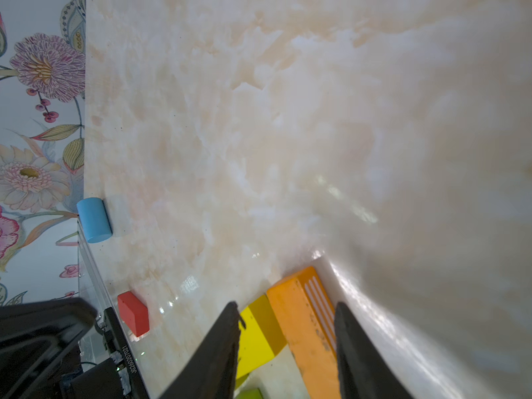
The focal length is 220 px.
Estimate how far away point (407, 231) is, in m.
0.090
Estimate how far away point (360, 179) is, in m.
0.099
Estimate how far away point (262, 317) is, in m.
0.129
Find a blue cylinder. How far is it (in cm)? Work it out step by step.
Location: (91, 211)
Edge pixels: (87, 198), (100, 241)
Span in pixels = √((100 - 87)² + (241 - 198)²) = 45 px
Actual span ≈ 6.2 cm
Distance from the camera = focal length · actual span / span in pixels = 220 · 6.2 / 45 = 30.3 cm
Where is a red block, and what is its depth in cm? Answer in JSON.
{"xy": [134, 312], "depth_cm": 26.8}
